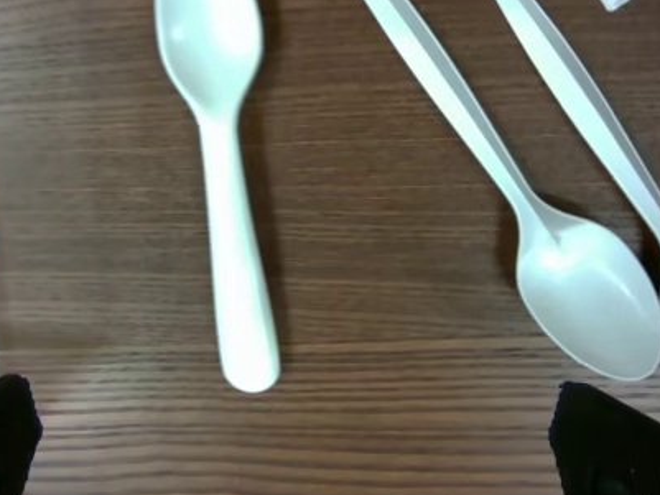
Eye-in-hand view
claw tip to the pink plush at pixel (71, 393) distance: pink plush not found
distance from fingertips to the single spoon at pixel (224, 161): 9.7 cm
